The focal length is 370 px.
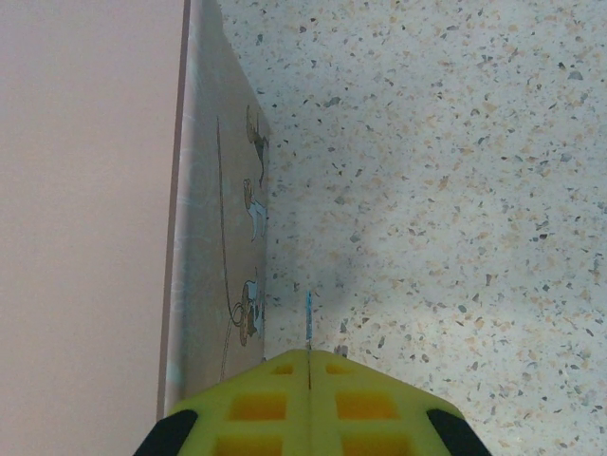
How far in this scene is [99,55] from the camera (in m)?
0.080

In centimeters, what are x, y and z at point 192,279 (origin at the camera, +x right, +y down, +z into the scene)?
(-2.4, 1.0, 8.0)

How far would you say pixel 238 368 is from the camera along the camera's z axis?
115 mm

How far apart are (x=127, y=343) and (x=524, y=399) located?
0.473 feet

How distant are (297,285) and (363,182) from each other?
52 mm

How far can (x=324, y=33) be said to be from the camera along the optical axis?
0.551 feet

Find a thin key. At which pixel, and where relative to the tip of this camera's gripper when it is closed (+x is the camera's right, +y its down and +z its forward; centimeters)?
(308,321), offset (0.0, 0.2, 5.9)

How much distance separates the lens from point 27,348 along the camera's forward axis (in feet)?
0.240

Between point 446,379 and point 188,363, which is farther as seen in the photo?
point 446,379

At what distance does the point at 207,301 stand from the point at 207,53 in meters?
0.060

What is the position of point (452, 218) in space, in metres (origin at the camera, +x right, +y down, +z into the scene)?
(0.061, -0.006, 0.152)

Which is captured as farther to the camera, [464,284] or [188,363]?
[464,284]

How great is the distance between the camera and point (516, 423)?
141mm

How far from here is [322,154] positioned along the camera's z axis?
0.530 ft

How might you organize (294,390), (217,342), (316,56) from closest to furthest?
1. (294,390)
2. (217,342)
3. (316,56)

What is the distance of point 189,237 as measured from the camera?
0.256ft

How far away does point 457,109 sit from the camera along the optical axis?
0.516 feet

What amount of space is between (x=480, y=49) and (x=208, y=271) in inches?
5.90
